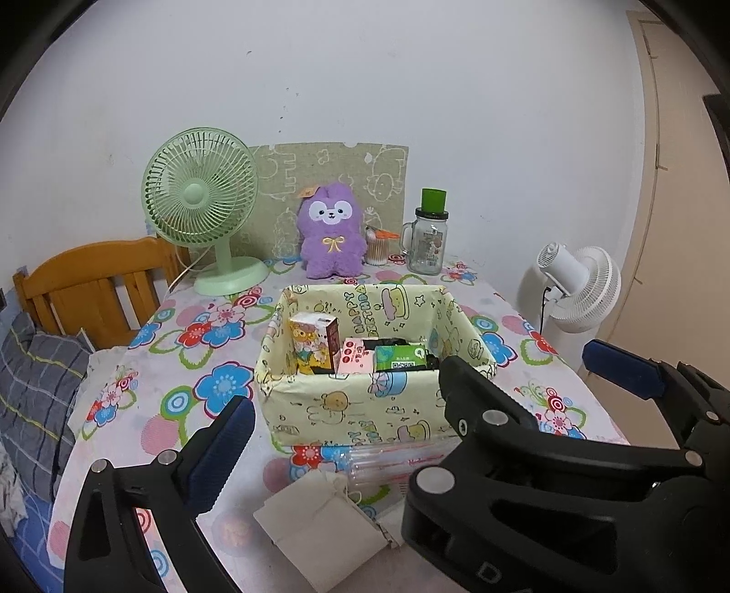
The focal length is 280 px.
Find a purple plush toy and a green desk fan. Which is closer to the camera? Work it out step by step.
Purple plush toy: pixel (331, 217), depth ≈ 55.2 cm
Green desk fan: pixel (201, 179), depth ≈ 34.8 cm
Depths: 34.8 < 55.2
Closer: green desk fan
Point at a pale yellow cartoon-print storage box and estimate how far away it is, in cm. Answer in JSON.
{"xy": [378, 406], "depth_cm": 21.5}
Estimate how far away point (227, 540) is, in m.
0.156
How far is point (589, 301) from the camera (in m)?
0.603
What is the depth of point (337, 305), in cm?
33.0
